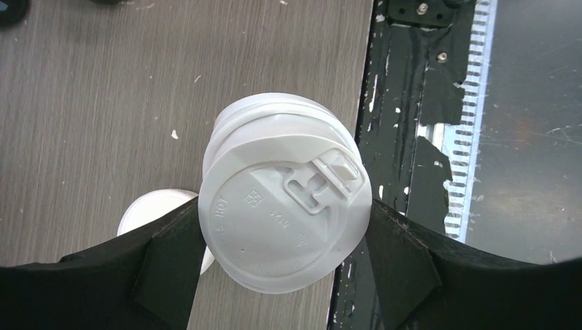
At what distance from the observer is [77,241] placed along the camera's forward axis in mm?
316

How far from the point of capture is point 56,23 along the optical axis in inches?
12.58

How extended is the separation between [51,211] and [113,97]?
0.140 m

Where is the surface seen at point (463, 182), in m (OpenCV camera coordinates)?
(0.184, 0.017, 0.315)

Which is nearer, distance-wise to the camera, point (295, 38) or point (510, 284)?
point (510, 284)

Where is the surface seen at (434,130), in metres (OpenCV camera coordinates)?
(0.153, -0.038, 0.316)

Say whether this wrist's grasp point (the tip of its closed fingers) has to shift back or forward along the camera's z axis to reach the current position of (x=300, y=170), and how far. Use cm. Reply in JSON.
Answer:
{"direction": "back", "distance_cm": 3.1}

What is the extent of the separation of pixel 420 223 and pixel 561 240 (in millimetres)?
152

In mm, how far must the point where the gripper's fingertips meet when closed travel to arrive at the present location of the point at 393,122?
213

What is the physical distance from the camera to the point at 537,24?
317 millimetres

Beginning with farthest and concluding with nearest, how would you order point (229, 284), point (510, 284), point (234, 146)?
point (229, 284)
point (234, 146)
point (510, 284)

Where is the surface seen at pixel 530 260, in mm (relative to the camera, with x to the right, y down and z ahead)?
(255, 100, 313)

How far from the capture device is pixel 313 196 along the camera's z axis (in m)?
0.122

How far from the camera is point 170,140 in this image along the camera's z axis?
12.52 inches

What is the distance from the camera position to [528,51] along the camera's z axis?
1.039 ft

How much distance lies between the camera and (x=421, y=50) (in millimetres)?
318

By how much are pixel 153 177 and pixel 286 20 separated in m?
0.222

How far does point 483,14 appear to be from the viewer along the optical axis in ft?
1.042

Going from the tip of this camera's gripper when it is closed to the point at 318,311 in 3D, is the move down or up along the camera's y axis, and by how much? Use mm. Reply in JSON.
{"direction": "down", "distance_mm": 136}

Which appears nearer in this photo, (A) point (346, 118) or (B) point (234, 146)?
(B) point (234, 146)

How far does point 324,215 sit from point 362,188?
2.0 centimetres

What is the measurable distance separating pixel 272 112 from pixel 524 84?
334 millimetres

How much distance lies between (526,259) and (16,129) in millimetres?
565

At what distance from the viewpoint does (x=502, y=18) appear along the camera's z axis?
31.8 cm

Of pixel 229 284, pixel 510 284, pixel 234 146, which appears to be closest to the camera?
pixel 510 284

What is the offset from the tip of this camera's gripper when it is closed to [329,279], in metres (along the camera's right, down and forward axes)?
(0.043, 0.102, 0.166)

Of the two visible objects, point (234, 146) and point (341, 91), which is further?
point (341, 91)
